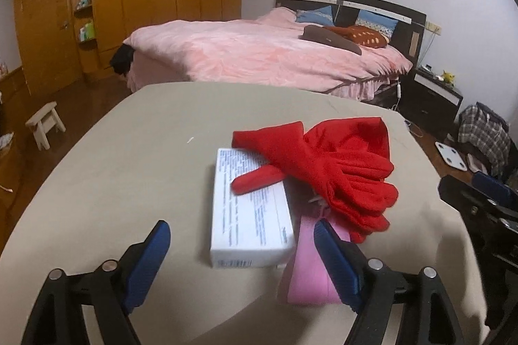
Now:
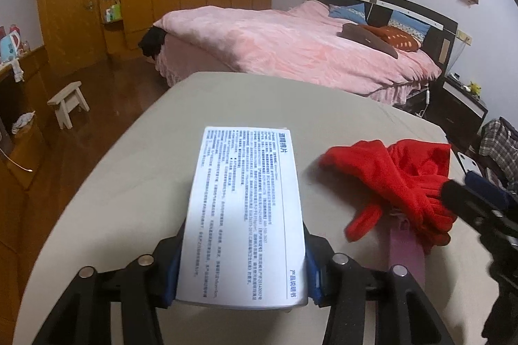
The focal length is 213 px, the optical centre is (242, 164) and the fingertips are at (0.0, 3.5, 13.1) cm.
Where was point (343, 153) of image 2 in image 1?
[245, 135]
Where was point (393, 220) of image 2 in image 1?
[312, 206]
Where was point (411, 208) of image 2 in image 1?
[317, 180]
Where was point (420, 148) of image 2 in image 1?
[341, 125]
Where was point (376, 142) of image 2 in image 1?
[294, 124]
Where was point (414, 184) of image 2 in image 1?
[326, 158]
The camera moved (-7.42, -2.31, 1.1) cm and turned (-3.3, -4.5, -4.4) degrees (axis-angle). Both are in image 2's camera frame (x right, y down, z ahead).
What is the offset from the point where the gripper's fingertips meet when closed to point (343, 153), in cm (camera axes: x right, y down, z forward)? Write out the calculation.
In image 1: (245, 135)
Lens distortion: too large to triangulate
Depth ≈ 19.5 cm
Right of the camera ≈ 10.0 cm
Down from the camera ≈ -1.1 cm
Offset = (right, down, depth) - fingertips = (10.0, -1.1, 19.5) - (0.0, 3.5, 13.1) = (10.0, -4.6, 6.4) cm
Would the fingertips close on that exact spot? no
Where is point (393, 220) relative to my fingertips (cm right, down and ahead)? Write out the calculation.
In image 1: (312, 206)
Lens distortion: too large to triangulate
Depth ≈ 17.3 cm
Right of the camera ≈ 15.6 cm
Down from the camera ≈ 5.8 cm
Offset = (right, down, depth) - fingertips = (15.6, 5.8, 17.3) - (0.0, 3.5, 13.1) = (15.6, 2.3, 4.2) cm
Would the fingertips close on that exact spot? no
